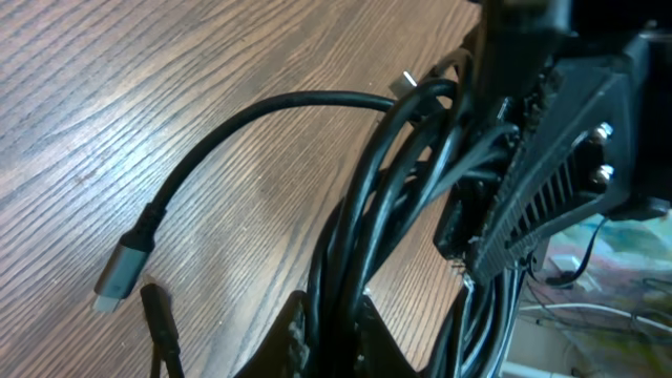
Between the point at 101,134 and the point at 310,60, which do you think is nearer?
the point at 101,134

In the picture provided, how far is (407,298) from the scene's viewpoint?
32.8 cm

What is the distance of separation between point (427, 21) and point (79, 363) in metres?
0.457

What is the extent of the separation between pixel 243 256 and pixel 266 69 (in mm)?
158

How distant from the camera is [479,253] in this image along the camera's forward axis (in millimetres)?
119

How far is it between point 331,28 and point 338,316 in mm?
318

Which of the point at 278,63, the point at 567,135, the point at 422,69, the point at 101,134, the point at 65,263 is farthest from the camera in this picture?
the point at 422,69

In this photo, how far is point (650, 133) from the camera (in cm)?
12.0

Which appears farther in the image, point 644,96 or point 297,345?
point 644,96

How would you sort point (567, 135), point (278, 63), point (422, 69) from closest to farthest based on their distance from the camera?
point (567, 135) < point (278, 63) < point (422, 69)

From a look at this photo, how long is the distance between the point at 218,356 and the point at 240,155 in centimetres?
14.7

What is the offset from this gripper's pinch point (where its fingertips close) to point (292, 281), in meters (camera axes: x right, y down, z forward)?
(-0.035, 0.040, 0.178)

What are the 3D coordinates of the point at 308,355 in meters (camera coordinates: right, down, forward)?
(-0.007, 0.038, 0.079)

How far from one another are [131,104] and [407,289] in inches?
10.99

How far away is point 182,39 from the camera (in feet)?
0.858

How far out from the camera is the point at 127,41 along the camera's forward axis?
0.793 ft

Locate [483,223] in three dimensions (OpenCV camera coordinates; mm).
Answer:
(51, 12, 118)

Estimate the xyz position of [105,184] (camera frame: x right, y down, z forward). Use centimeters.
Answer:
(-15.1, -0.3, 22.1)

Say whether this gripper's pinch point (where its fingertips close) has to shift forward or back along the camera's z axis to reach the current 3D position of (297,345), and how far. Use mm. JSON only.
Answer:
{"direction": "back", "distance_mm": 30}

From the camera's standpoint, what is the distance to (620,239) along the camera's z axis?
46.46 inches

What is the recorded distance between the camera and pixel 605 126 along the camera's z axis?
112mm

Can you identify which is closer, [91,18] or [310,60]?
[91,18]

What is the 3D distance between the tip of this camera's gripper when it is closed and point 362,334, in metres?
0.027

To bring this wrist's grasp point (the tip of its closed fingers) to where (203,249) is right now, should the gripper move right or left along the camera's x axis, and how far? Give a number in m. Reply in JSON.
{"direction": "left", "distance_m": 0.095}

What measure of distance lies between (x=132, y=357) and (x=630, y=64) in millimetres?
283

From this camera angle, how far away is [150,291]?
0.724ft

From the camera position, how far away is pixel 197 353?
0.758ft
